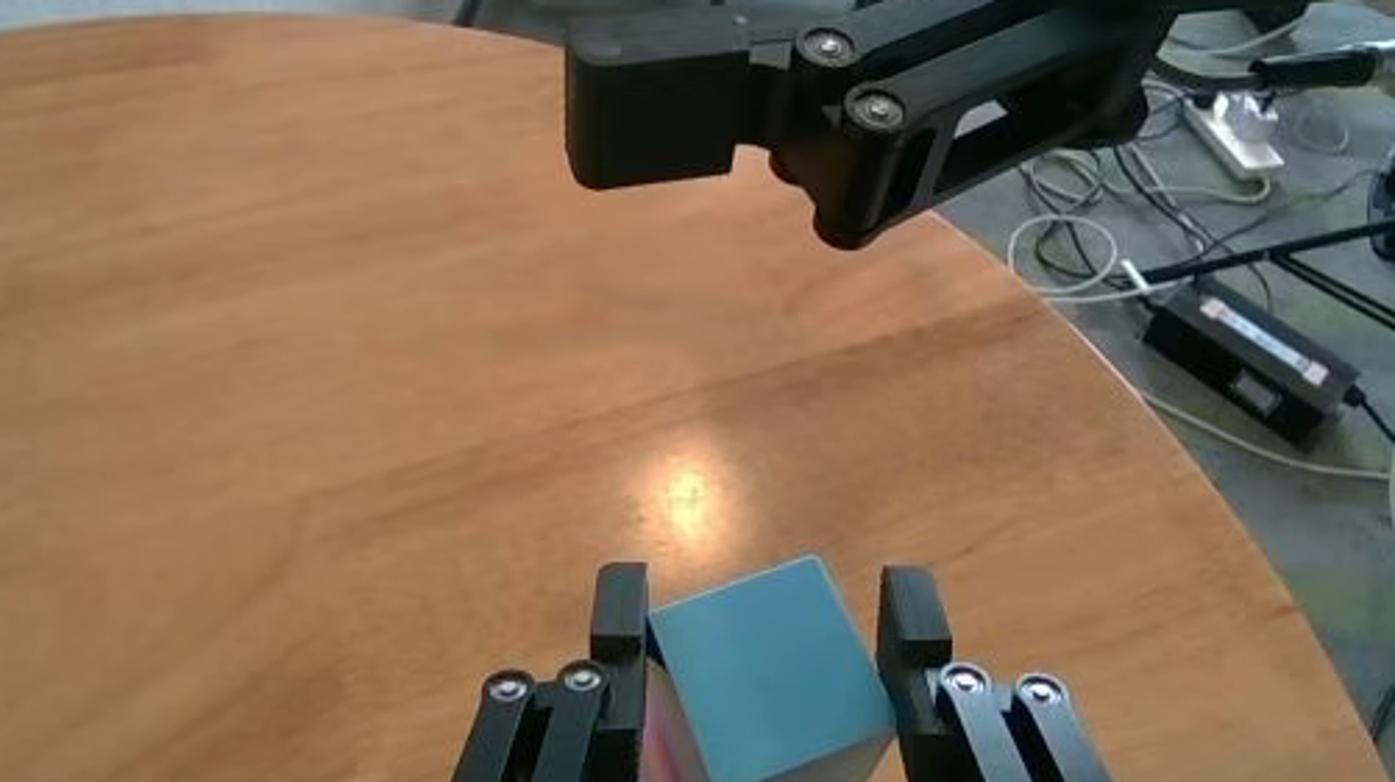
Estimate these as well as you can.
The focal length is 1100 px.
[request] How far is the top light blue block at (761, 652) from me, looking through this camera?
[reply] 15.9cm or so.
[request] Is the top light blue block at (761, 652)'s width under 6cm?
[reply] yes
